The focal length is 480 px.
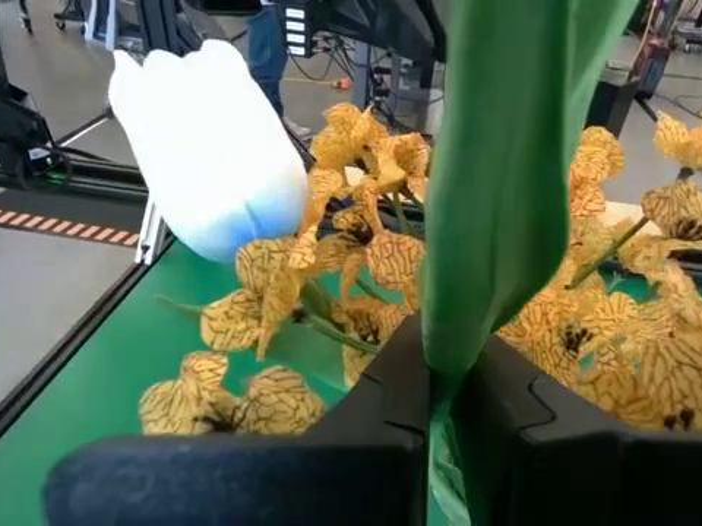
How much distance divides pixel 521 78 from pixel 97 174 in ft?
2.36

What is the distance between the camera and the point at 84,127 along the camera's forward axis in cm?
277.3

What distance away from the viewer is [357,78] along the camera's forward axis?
1825mm

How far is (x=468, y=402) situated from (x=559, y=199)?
0.04m

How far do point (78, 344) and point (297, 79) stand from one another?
3.28 metres

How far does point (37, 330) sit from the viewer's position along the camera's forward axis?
1.55 meters

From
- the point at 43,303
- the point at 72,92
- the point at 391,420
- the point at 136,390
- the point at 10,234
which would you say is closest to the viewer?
the point at 391,420

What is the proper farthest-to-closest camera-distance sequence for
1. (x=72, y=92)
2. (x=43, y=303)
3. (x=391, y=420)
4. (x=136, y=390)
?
1. (x=72, y=92)
2. (x=43, y=303)
3. (x=136, y=390)
4. (x=391, y=420)

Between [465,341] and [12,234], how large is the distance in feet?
7.59

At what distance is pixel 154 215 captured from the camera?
557 millimetres

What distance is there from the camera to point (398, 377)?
7.3 cm

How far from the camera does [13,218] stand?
203.2cm

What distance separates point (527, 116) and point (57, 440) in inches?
16.66

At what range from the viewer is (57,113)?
287.0 centimetres

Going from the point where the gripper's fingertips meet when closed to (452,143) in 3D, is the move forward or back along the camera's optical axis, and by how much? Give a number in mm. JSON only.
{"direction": "back", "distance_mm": 41}

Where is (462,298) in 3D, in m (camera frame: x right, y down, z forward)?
(0.019, 0.006, 0.077)

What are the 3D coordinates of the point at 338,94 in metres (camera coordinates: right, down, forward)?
(-0.080, -1.147, 3.226)

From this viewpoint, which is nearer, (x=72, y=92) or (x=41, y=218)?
(x=41, y=218)

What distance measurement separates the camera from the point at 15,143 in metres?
0.63

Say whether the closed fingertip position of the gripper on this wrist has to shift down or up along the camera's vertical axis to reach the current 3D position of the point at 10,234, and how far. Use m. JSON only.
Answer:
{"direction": "up", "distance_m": 0.130}

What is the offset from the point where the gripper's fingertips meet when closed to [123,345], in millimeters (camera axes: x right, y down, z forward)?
(-226, 58, 340)

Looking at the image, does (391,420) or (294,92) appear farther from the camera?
(294,92)

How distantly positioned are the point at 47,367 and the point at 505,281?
0.47 meters

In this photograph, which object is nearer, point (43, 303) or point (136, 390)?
point (136, 390)

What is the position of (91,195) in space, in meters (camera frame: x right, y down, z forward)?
(-0.341, -0.090, 0.644)

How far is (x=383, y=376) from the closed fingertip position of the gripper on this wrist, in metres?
0.04

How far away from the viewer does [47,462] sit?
0.36 meters
